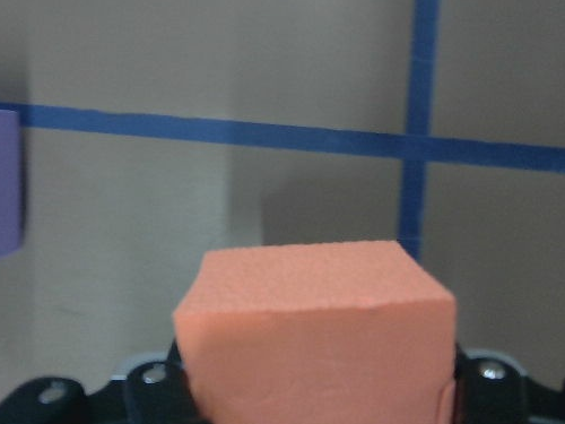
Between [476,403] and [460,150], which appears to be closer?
[476,403]

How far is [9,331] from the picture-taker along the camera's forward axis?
0.24 meters

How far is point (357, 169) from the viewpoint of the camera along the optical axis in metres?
0.22

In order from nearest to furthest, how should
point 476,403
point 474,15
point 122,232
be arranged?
1. point 476,403
2. point 474,15
3. point 122,232

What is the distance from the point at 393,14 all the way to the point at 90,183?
143 mm

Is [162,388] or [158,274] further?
[158,274]

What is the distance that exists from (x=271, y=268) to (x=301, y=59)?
0.354 feet

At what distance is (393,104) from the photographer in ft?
0.70

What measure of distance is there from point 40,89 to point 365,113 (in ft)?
0.45

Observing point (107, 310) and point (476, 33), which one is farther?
point (107, 310)

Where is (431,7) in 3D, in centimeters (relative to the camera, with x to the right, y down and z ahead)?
(5.8, -8.0, 20.6)

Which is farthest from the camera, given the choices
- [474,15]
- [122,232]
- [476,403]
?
[122,232]

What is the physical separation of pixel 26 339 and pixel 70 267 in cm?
4.0

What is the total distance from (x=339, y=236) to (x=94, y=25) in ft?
0.44

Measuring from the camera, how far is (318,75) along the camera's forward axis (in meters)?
0.21

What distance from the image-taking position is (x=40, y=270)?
23.2 centimetres

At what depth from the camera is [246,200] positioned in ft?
0.73

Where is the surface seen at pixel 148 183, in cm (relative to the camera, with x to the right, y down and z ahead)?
(-5.7, -1.2, 22.3)

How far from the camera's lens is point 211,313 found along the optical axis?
0.367ft

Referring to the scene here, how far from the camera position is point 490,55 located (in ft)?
0.68

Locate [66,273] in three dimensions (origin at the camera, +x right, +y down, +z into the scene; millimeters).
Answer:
(-95, 27, 231)

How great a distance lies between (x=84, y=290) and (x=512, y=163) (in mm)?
187

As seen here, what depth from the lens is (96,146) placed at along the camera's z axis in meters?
0.22
